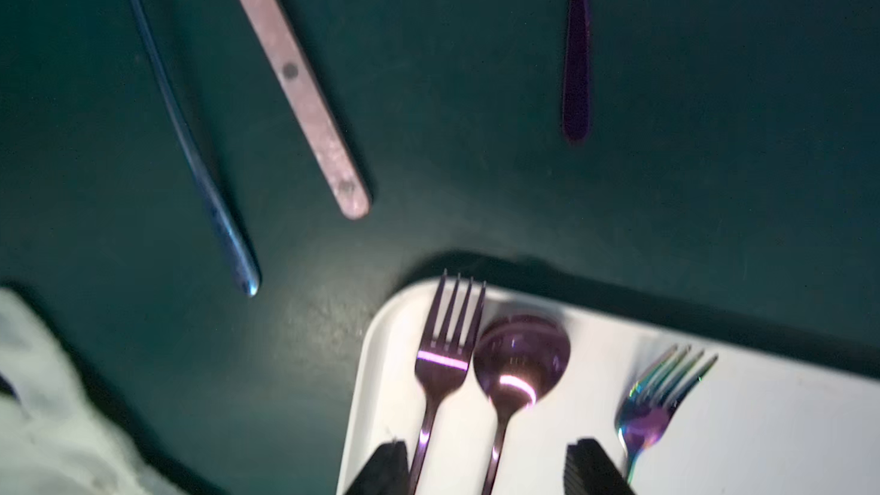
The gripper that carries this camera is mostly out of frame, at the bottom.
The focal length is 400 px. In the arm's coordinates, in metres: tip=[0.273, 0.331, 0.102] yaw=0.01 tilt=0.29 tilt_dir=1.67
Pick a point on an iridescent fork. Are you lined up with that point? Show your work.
Iridescent fork: pixel (445, 357)
Going straight down, the gripper lands at: (495, 344)
Gap right in the picture ≈ -0.022 m
Gap up in the picture ≈ -0.010 m
Picture right, in the arm's axes = (cos(yaw), sin(yaw)) = (cos(0.01), sin(0.01)) = (1.000, 0.010)
Picture up, in the arm's axes = (-sin(yaw), cos(yaw)) = (-0.010, 1.000)
Move = gap right · picture right + gap up · picture up = -0.022 · (1.000, 0.010) + (-0.010) · (-0.010, 1.000) = (-0.022, -0.010) m
New position = tip + move = (0.273, 0.331) + (-0.022, -0.010) = (0.251, 0.321) m
Length of the move = √((-0.022)² + (-0.010)²) = 0.024 m
Lined up (within 0.02 m)? 0.024 ≥ 0.02, so no
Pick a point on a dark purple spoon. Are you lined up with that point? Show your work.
Dark purple spoon: pixel (524, 346)
Going straight down, the gripper lands at: (495, 344)
Gap right in the picture ≈ 0.012 m
Gap up in the picture ≈ 0.000 m
Picture right, in the arm's axes = (cos(yaw), sin(yaw)) = (cos(0.01), sin(0.01)) = (1.000, 0.010)
Picture up, in the arm's axes = (-sin(yaw), cos(yaw)) = (-0.010, 1.000)
Move = gap right · picture right + gap up · picture up = 0.012 · (1.000, 0.010) + 0.000 · (-0.010, 1.000) = (0.012, 0.000) m
New position = tip + move = (0.273, 0.331) + (0.012, 0.000) = (0.285, 0.331) m
Length of the move = √(0.012² + 0.000²) = 0.012 m
Lined up (within 0.02 m)? 0.012 < 0.02, so yes
